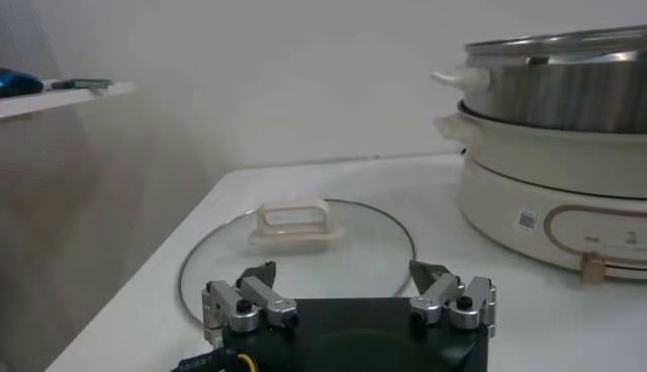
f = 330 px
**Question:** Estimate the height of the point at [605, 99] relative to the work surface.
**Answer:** Its height is 0.175 m.

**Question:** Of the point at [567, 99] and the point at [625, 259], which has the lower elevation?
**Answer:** It's the point at [625, 259].

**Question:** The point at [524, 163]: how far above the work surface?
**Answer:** It's 0.111 m up.

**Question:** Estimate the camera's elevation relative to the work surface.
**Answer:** The camera is at 0.234 m.

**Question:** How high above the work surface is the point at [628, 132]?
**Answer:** It's 0.150 m up.

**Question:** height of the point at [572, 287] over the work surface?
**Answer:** Its height is 0.000 m.

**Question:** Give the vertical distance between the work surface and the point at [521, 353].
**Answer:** It's 0.000 m up.

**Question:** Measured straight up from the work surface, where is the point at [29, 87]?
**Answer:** It's 0.220 m up.

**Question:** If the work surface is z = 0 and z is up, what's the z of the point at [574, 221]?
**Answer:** Its height is 0.066 m.

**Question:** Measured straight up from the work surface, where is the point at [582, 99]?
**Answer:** It's 0.174 m up.

